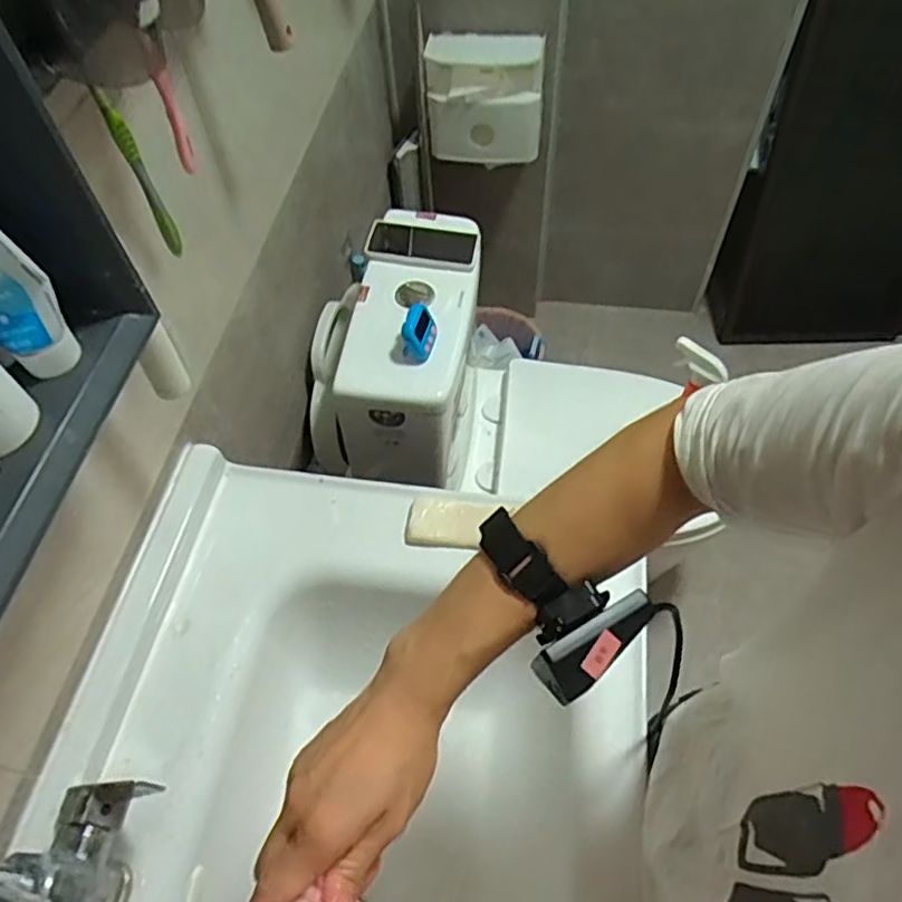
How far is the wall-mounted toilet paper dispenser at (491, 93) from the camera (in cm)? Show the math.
Opposite edges: (488, 34), (488, 169)
Actual size ≈ 25.8 cm
Apparent size = 169 - 34 = 135 px
Focal length ≈ 670 px
Depth = focal length · actual size / apparent size = 670 · 25.8 / 135 = 128.0 cm
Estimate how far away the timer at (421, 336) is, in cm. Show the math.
Opposite edges: (426, 305), (407, 357)
Actual size ≈ 7.2 cm
Apparent size = √((426 - 407)² + (357 - 305)²) = 55 px
Depth = focal length · actual size / apparent size = 670 · 7.2 / 55 = 87.7 cm
